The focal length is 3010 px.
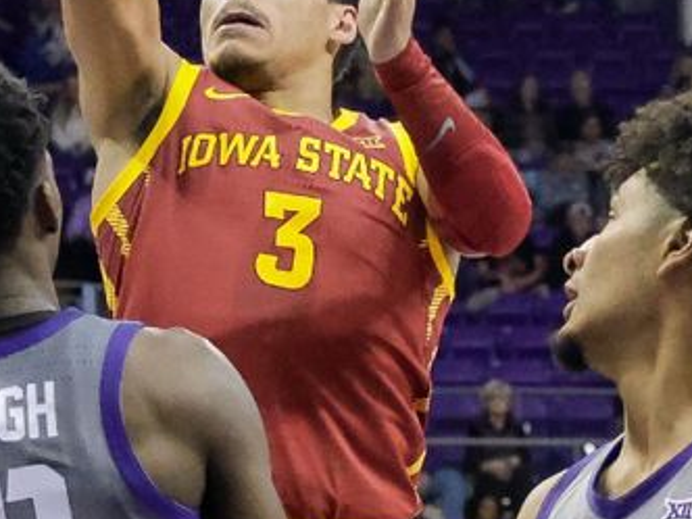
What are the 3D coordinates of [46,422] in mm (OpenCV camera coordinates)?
(-377, 205, 3783)

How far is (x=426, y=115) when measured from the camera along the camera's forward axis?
5.17 metres

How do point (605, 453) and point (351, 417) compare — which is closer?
point (605, 453)

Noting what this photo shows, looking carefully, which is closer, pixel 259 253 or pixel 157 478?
pixel 157 478

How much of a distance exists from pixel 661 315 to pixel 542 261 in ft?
49.0

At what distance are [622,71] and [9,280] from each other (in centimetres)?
1818

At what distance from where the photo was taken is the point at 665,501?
12.3ft

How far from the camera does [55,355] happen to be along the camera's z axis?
3835 mm

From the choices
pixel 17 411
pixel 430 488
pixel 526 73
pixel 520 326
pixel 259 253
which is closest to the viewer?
pixel 17 411

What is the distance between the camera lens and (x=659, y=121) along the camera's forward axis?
13.0 feet

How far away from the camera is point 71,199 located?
18180 millimetres

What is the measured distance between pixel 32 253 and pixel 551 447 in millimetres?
11464

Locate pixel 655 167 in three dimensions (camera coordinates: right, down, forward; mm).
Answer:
(403, -120, 3942)

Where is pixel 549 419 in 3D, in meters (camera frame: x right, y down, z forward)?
(1.12, 0.89, 16.69)

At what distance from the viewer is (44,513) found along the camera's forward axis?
3.76 meters

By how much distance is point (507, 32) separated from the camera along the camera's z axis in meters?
22.4

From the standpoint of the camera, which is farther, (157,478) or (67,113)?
(67,113)

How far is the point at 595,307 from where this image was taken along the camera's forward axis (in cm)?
395

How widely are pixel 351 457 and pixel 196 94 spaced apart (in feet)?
2.30

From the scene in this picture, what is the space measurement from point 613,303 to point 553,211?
14895mm

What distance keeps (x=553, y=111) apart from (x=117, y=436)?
16.9 m

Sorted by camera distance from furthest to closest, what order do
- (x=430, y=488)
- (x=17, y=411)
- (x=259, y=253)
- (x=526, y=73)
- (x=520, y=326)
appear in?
(x=526, y=73), (x=520, y=326), (x=430, y=488), (x=259, y=253), (x=17, y=411)

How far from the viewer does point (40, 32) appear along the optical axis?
20714mm
